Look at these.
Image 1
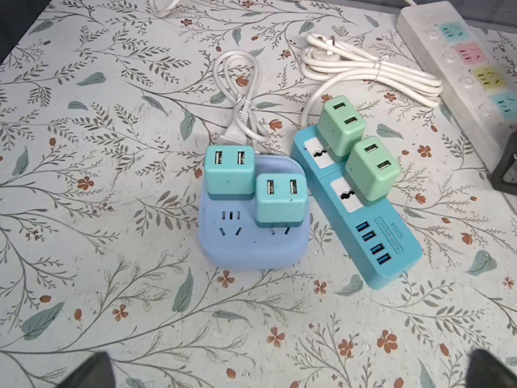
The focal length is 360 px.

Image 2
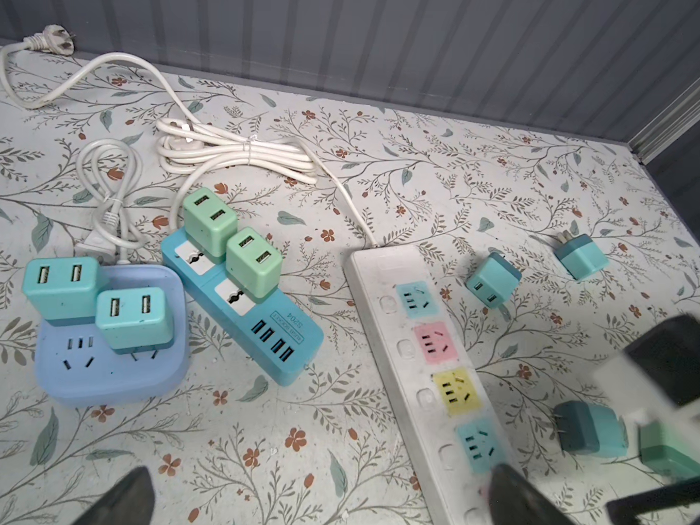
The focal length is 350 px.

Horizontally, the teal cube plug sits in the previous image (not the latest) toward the right.
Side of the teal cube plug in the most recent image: left.
